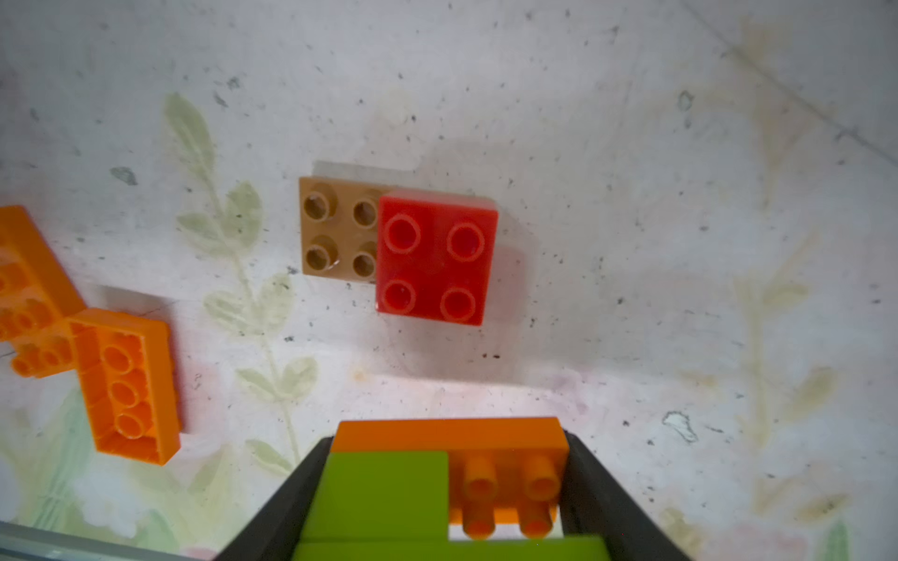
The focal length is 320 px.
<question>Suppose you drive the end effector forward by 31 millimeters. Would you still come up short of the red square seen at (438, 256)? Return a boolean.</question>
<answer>False</answer>
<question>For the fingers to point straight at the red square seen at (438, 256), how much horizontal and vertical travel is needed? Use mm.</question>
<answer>Move the gripper 2 millimeters to the left and 55 millimeters up.</answer>
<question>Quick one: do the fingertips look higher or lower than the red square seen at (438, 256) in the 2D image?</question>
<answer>The fingertips are lower in the 2D image.</answer>
